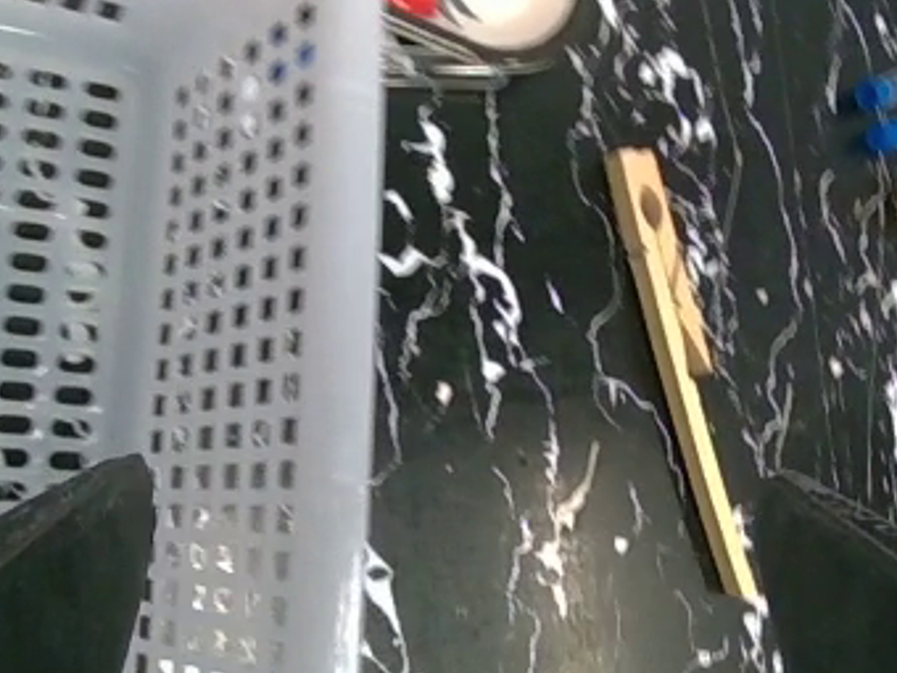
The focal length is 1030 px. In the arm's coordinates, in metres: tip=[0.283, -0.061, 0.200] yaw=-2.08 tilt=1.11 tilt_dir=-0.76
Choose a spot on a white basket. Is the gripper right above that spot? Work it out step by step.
White basket: at (1, 1)
Going straight down, the gripper lands at: (261, 514)
Error right in the picture: about -0.068 m
Error up in the picture: about 0.146 m
Picture right, in the arm's axes = (cos(yaw), sin(yaw)) = (cos(-2.08), sin(-2.08)) = (-0.487, -0.873)
Picture up, in the arm's axes = (-sin(yaw), cos(yaw)) = (0.873, -0.487)
Move = error right * picture right + error up * picture up = -0.068 * (-0.487, -0.873) + 0.146 * (0.873, -0.487) = (0.161, -0.012) m
Goal = tip + move = (0.283, -0.061) + (0.161, -0.012) = (0.444, -0.073) m
Distance to move = sqrt(0.161^2 + (-0.012)^2) = 0.161 m
Lined up (within 0.02 m)? 0.161 >= 0.02, so no
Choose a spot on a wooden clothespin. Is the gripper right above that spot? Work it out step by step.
Wooden clothespin: at (674, 323)
Going straight down, the gripper lands at: (261, 514)
Error right in the picture: about 0.175 m
Error up in the picture: about 0.080 m
Picture right, in the arm's axes = (cos(yaw), sin(yaw)) = (cos(-2.08), sin(-2.08)) = (-0.487, -0.873)
Picture up, in the arm's axes = (-sin(yaw), cos(yaw)) = (0.873, -0.487)
Move = error right * picture right + error up * picture up = 0.175 * (-0.487, -0.873) + 0.080 * (0.873, -0.487) = (-0.015, -0.192) m
Goal = tip + move = (0.283, -0.061) + (-0.015, -0.192) = (0.268, -0.253) m
Distance to move = sqrt((-0.015)^2 + (-0.192)^2) = 0.193 m
Lined up (within 0.02 m)? 0.193 >= 0.02, so no
